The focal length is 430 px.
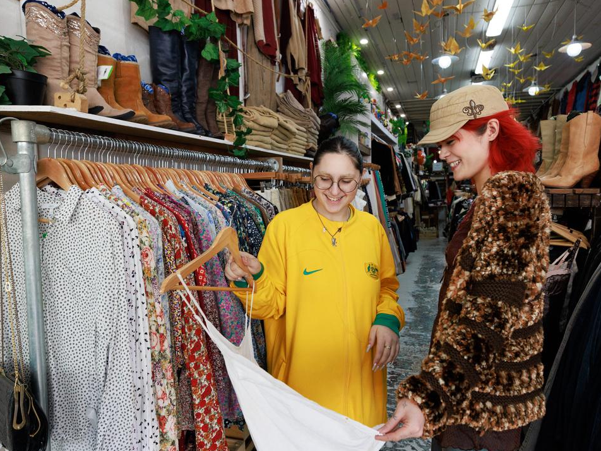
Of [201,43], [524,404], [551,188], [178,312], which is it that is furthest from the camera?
[201,43]

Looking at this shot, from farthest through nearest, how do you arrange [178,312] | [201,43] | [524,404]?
[201,43], [178,312], [524,404]

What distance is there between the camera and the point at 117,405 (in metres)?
1.36

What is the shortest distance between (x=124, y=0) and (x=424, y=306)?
4.61 meters

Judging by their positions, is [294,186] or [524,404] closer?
[524,404]

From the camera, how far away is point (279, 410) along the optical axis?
1.12m

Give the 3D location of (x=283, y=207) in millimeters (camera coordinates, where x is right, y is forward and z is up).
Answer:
(-109, 2955, 123)

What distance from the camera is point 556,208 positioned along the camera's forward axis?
2113 mm

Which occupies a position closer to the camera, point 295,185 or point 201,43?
point 201,43

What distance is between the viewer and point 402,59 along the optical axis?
485cm

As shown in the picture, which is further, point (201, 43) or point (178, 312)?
point (201, 43)

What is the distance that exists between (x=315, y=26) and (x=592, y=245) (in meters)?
4.39

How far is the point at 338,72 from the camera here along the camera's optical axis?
5703mm

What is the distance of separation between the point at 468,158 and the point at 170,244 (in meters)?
1.11

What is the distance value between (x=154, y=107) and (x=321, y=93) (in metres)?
3.31

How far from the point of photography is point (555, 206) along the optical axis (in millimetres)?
1964

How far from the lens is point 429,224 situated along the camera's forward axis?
1327 centimetres

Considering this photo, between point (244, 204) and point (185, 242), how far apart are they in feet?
1.89

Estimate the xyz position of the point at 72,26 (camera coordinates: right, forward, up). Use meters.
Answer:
(-0.92, 1.82, 0.81)

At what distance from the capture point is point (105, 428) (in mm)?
1342

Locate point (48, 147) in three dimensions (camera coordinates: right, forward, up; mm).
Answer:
(-1072, 1914, 333)

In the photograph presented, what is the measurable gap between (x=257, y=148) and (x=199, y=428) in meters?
1.93

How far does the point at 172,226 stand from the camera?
5.46ft
